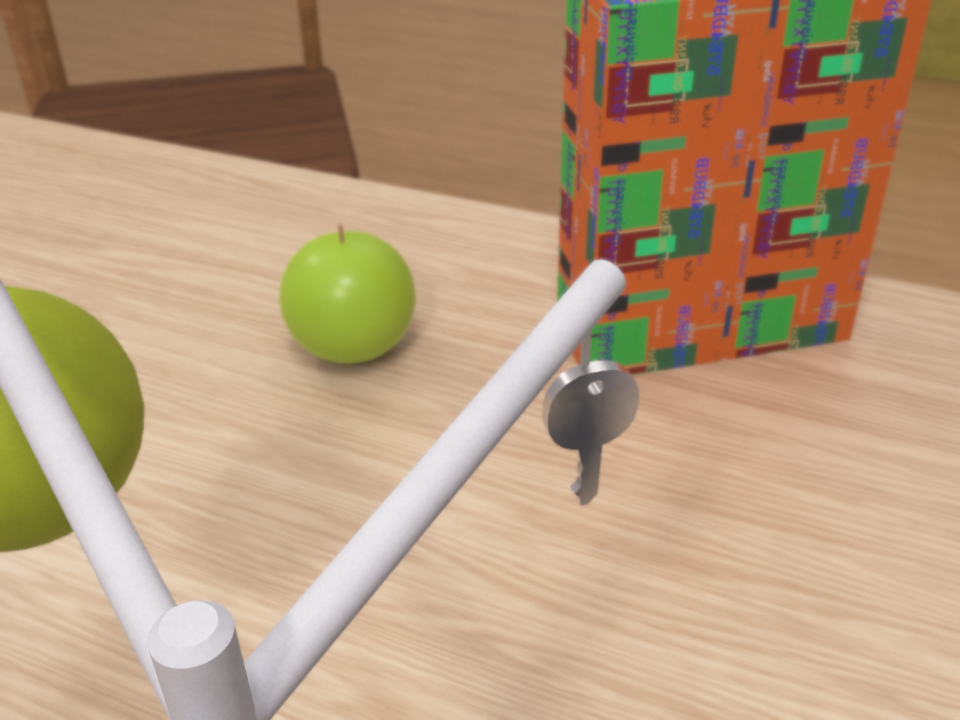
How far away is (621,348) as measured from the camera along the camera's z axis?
543 mm

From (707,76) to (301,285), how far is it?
0.226 metres

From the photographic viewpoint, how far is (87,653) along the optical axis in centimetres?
41.3

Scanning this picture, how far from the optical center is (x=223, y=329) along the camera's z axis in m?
0.600

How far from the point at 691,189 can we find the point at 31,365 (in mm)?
361

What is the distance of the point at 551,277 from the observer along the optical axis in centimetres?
64.0

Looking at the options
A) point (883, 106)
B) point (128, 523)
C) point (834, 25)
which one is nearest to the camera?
point (128, 523)

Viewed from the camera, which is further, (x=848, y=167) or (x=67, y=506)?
(x=848, y=167)

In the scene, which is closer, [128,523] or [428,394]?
[128,523]

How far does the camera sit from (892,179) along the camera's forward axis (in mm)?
2261

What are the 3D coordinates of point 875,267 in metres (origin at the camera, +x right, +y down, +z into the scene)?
(0.758, -0.177, 1.962)

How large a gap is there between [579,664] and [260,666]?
10.30 inches

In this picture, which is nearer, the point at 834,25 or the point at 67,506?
the point at 67,506

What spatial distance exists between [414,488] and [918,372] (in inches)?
17.55

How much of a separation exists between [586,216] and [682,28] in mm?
102

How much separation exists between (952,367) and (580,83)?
0.260m

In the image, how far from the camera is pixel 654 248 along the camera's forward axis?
511mm

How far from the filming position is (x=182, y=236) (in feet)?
2.267

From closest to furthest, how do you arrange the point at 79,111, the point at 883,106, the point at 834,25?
1. the point at 834,25
2. the point at 883,106
3. the point at 79,111

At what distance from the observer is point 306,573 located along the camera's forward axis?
17.53 inches

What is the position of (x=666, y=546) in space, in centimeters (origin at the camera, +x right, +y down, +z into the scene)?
(8.3, 8.3, 45.5)

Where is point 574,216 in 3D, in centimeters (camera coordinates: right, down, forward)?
(4.9, -7.4, 52.8)

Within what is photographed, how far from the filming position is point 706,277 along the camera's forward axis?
20.82 inches
